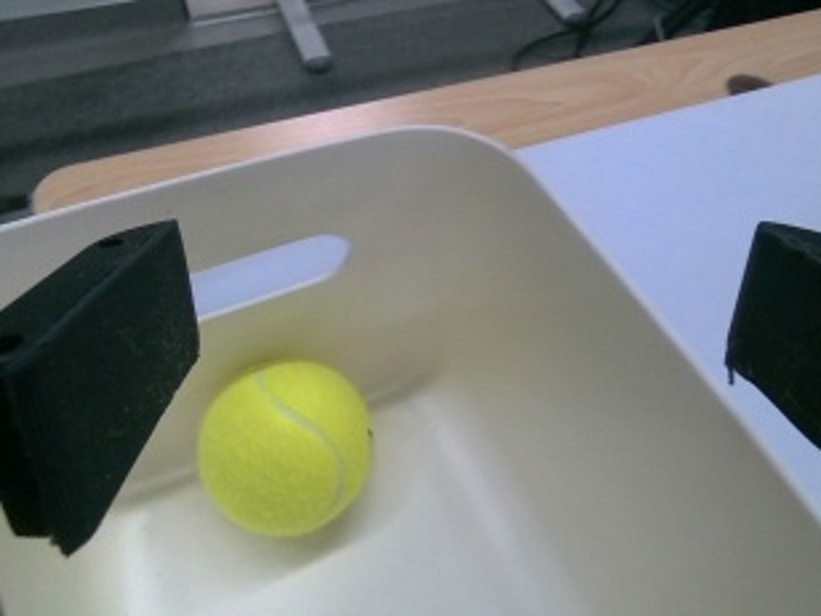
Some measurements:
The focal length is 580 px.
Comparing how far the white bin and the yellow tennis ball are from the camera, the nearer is the white bin.
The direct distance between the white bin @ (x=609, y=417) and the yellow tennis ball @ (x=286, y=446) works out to 4 inches.
